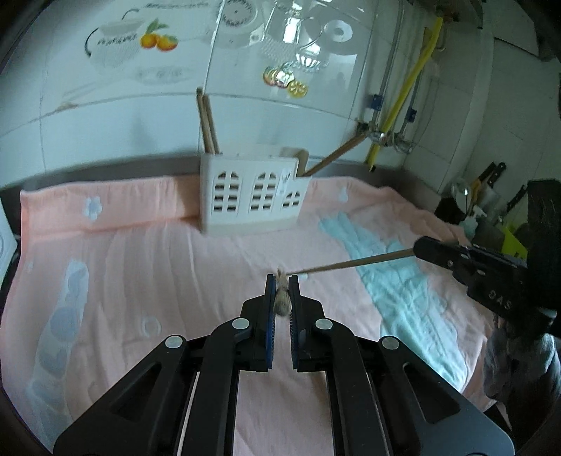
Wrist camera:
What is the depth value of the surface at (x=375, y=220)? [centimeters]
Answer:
The surface at (x=375, y=220) sits about 52.7 cm away.
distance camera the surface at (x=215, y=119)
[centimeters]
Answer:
Roughly 33.3 cm from the viewpoint.
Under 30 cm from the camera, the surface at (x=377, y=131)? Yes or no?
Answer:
no
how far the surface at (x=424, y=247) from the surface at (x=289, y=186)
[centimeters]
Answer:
Approximately 25.1 cm.
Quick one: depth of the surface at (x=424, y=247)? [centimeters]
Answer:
15.8 cm or so.
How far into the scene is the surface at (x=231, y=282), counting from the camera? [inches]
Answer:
I'd estimate 11.2 in.
